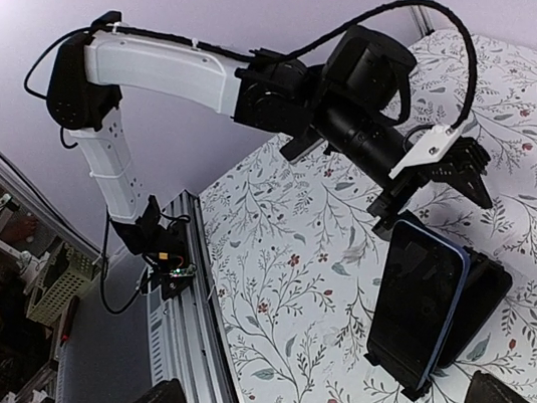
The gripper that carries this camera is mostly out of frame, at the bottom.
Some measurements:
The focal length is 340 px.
required lateral move for the phone stand seen at (487, 283) = right
gripper advance to level with the phone stand seen at (487, 283) (inches) = 7
